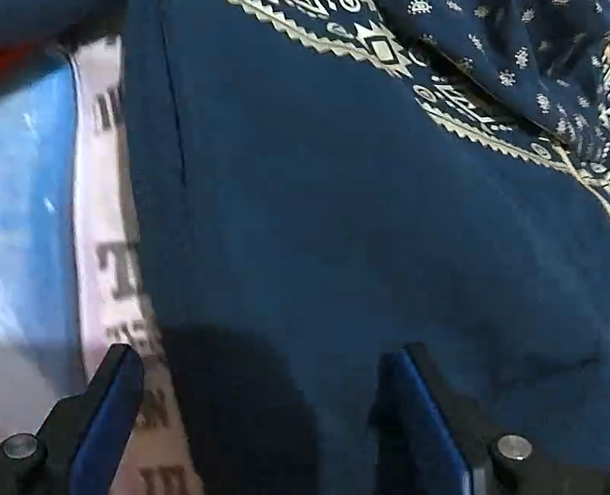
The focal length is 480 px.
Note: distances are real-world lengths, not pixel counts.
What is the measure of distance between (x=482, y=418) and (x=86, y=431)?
0.243 ft

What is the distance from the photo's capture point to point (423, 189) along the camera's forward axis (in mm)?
150

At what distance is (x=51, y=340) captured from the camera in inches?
4.79

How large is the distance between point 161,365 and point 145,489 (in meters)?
0.035

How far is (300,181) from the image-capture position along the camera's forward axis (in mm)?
139

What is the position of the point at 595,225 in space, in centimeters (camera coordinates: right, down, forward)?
(13.6, -0.9, 19.1)

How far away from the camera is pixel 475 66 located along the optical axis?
202 mm

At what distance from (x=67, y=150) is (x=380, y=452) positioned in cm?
13.4

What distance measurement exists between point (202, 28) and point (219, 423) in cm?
12.2

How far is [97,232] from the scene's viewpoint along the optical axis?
132mm

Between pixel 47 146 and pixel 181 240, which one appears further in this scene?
pixel 47 146

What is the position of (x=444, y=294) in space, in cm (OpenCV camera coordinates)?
(4.2, 1.4, 13.9)

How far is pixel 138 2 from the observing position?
0.137m

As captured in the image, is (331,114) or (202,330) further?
(331,114)

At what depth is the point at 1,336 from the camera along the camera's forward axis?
11.8cm

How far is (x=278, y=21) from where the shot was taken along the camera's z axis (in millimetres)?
169

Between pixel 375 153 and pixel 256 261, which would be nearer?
pixel 256 261

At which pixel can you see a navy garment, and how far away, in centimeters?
(345, 199), 14.2 centimeters

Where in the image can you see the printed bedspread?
(21,230)
